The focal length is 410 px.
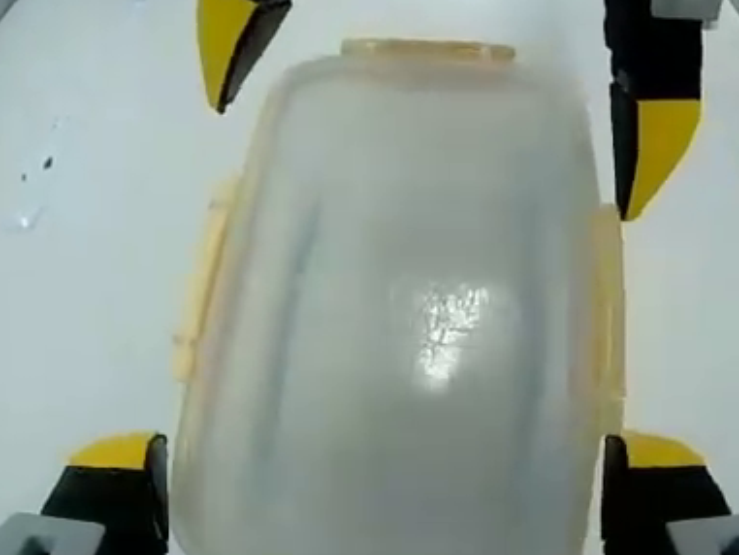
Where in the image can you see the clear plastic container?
[398, 338]

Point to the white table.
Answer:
(30, 301)

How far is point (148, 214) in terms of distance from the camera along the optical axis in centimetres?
20.3

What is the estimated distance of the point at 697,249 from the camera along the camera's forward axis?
0.153m

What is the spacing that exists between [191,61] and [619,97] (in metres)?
0.267

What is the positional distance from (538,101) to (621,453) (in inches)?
6.78

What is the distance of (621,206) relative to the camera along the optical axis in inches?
4.26

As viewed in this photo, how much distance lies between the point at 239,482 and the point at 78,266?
15.8 centimetres

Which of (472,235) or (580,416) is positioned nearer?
(580,416)

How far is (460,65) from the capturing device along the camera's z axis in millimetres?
197

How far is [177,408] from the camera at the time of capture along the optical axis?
167mm

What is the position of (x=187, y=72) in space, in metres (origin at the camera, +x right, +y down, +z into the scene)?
(-0.128, -0.136, 0.236)

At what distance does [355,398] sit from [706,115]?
256 millimetres

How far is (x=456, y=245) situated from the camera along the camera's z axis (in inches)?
6.60

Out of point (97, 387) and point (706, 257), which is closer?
point (706, 257)

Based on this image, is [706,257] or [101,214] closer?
[706,257]

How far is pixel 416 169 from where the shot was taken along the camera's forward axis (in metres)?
0.177

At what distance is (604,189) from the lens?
6.63 inches

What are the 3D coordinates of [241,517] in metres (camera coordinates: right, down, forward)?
(-0.055, 0.100, 0.145)
